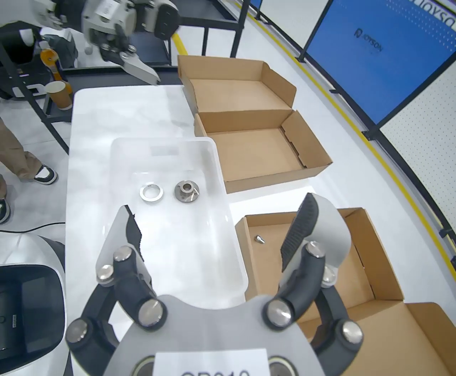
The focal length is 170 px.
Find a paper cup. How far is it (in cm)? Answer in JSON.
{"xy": [59, 94], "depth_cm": 63.1}
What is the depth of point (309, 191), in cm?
46.1
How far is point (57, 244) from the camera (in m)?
0.574
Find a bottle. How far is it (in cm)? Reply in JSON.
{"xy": [44, 53], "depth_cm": 57.8}
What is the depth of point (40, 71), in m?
0.966
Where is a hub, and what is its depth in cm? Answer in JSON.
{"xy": [185, 190], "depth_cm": 38.8}
